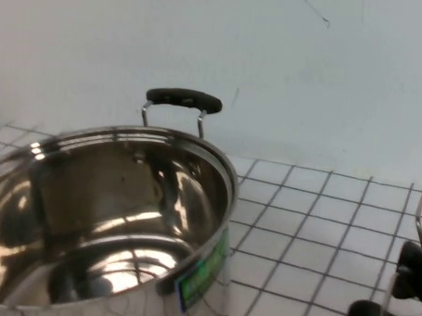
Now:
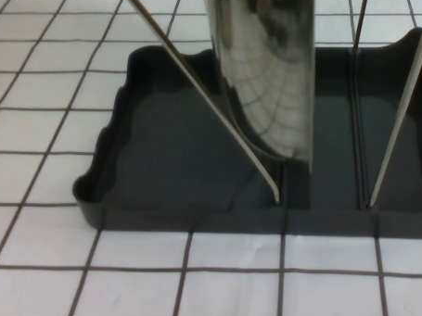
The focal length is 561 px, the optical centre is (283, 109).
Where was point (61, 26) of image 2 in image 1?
[296, 251]
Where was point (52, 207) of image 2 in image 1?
out of view
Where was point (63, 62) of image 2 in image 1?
[295, 288]
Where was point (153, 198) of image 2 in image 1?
out of view
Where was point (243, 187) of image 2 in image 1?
out of view
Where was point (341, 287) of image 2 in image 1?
out of view
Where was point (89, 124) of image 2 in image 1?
out of view
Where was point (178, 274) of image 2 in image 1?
out of view
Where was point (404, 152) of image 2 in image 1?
out of view
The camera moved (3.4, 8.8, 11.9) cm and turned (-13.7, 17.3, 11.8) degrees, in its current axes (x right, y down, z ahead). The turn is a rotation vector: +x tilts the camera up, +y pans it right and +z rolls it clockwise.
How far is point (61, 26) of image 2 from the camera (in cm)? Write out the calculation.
Same point in image 1: (296, 251)
Lens distortion: small
Corrected for the turn = (296, 251) rotated by (13.7, -17.3, -11.8) degrees = (141, 128)
Shift in y = 128 - 26 = 102 px
Pixels from centre = 128 - 109 = 19 px
Depth = (focal length * move down - pixels from centre * move ahead) / shift = (561 * 8.8 - 19 * 11.9) / 102 = (4936.8 - 226.1) / 102 = 4710.7 / 102 = 46.2 cm
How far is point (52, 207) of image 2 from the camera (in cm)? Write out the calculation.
Same point in image 1: out of view, so can't triangulate
Depth by eye ~ 32.5 cm
